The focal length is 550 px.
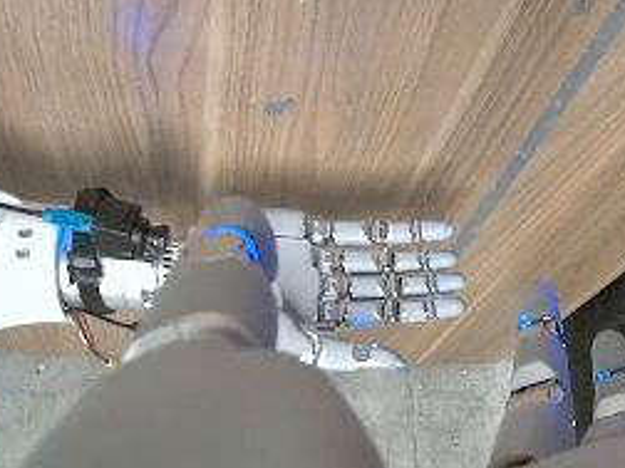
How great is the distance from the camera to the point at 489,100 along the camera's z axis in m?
0.432

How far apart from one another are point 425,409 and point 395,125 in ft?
1.786

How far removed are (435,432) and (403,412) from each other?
0.061 metres

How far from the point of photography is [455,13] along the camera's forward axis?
37.5 centimetres

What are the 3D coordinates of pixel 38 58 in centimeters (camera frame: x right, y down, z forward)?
(-16.0, -9.8, 43.0)

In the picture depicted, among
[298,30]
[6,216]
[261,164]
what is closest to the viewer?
[298,30]

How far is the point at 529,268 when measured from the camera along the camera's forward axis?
64.6 centimetres

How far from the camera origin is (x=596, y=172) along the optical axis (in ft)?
1.626

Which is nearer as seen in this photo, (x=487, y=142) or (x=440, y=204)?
(x=487, y=142)

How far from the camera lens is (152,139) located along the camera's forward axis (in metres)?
0.488

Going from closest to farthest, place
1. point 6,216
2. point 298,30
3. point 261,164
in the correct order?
point 298,30, point 6,216, point 261,164

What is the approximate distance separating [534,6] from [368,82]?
12.9cm

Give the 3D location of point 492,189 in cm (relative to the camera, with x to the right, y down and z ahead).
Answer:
(17.6, -4.2, 52.2)

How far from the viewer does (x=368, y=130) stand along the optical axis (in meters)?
0.466

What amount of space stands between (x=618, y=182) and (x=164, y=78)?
1.331ft

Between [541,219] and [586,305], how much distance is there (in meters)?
0.246

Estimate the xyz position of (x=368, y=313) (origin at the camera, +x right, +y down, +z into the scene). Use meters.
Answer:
(0.050, 0.063, 0.477)

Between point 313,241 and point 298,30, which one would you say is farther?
point 313,241

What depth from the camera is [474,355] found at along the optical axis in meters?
0.874

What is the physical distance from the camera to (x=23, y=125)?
0.482m

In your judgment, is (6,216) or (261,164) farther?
(261,164)

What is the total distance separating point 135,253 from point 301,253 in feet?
0.373

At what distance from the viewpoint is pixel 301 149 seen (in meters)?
0.489
